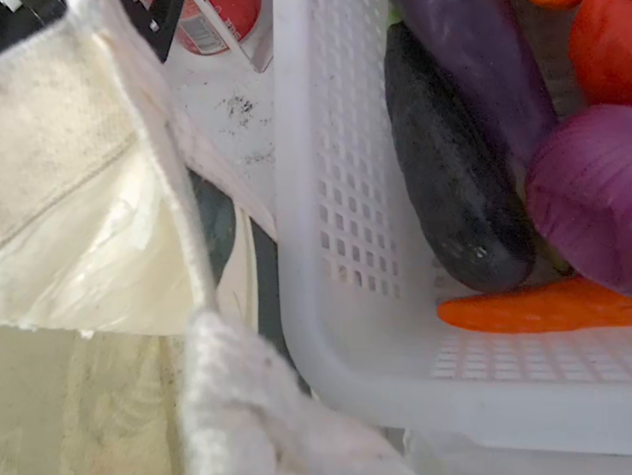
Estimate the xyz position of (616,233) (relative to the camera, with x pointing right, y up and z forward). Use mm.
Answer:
(101, 3, 217)

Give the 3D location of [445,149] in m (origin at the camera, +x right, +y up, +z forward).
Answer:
(0.057, 0.039, 0.276)

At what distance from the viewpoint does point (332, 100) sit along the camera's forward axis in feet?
0.846

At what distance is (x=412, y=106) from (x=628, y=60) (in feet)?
0.293

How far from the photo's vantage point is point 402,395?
0.204 m

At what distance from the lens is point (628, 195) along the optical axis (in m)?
0.214

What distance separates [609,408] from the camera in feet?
0.615

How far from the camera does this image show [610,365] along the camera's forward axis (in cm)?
21.3

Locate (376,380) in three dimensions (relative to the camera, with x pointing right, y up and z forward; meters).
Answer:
(0.019, -0.045, 0.208)

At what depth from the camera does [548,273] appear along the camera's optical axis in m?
0.285

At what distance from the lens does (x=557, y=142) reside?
23.5 centimetres

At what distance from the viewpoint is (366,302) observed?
25.2 centimetres

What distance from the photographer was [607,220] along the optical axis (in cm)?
21.7

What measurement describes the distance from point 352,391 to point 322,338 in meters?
0.019

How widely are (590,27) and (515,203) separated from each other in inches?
2.90
